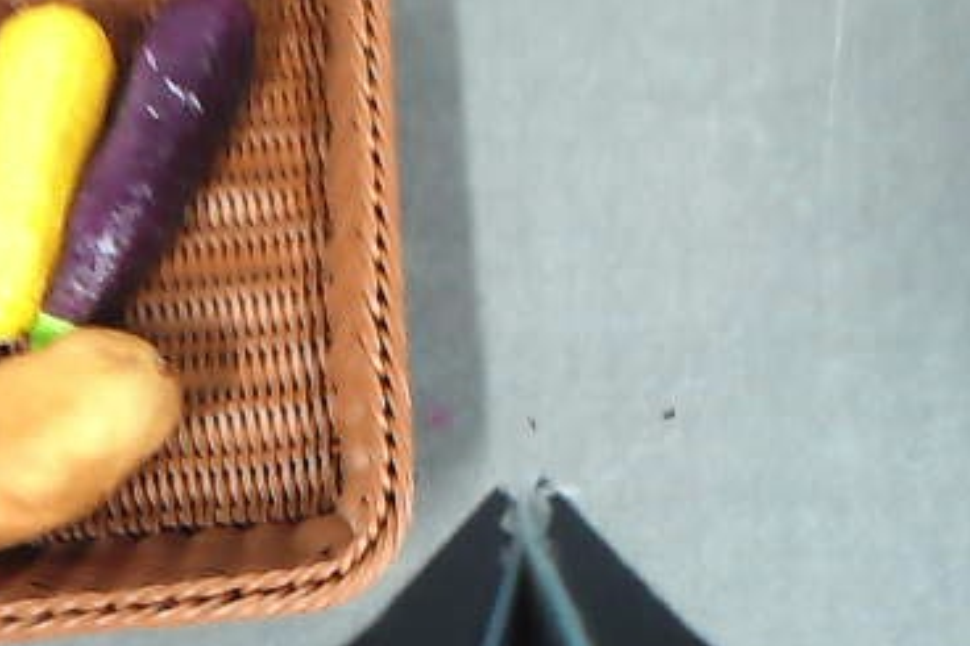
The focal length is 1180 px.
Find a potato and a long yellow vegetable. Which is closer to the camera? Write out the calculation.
Potato: at (46, 433), depth: about 38.4 cm
Long yellow vegetable: at (51, 64), depth: about 44.3 cm
Compare the depths: 38.4 < 44.3
Closer: potato
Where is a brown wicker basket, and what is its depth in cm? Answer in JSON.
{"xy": [272, 507], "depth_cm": 44.0}
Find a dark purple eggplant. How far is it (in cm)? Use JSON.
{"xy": [191, 67], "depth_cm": 44.0}
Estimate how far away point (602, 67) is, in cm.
49.8
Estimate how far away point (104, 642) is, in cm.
43.2
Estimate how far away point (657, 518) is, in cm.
44.5
